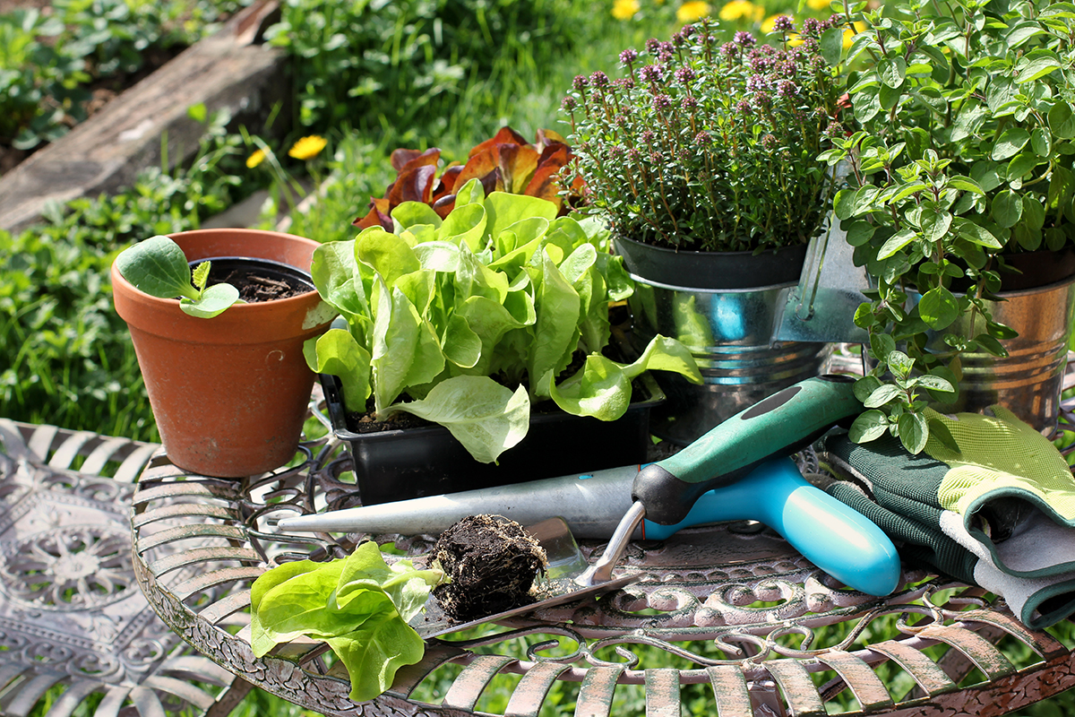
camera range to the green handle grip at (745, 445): 73.2 cm.
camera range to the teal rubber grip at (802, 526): 72.0 cm.
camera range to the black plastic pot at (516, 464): 78.9 cm.
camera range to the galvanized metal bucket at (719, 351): 79.8 cm.
